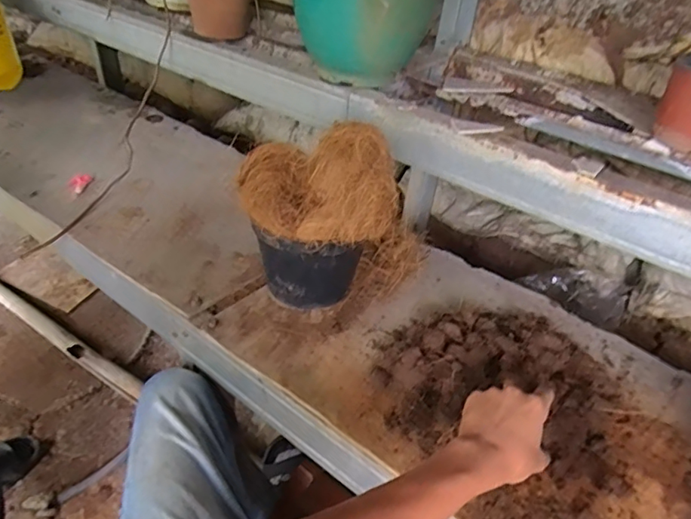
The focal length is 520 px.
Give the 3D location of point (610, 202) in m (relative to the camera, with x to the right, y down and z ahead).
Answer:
(0.306, -0.066, 0.594)

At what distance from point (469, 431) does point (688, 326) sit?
32.04 inches

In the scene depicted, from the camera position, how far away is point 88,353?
1361 mm

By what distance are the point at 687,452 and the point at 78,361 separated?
1340 mm

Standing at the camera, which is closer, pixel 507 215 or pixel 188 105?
pixel 507 215

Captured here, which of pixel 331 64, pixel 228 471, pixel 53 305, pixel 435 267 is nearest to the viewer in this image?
pixel 228 471

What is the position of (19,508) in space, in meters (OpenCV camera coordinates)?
(-0.677, 0.517, 1.072)

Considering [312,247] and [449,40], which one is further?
[449,40]

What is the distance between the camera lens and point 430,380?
0.598m

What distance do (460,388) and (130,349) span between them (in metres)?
1.077

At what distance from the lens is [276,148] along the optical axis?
0.681 metres

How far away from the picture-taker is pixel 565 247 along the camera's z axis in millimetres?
1168

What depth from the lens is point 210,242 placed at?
33.33 inches

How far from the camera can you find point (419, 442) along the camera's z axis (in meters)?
0.565

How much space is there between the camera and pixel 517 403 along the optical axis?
1.636 ft

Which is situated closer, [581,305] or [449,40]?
[449,40]

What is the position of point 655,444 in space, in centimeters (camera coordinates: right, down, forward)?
(35.8, 21.4, 59.6)

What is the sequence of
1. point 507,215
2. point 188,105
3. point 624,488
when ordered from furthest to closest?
point 188,105
point 507,215
point 624,488

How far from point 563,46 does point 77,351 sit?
1.365m

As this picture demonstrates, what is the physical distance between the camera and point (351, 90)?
2.504 ft

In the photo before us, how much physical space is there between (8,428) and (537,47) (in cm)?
145.1

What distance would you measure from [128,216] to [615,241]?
0.744m

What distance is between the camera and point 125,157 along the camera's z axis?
0.978 meters
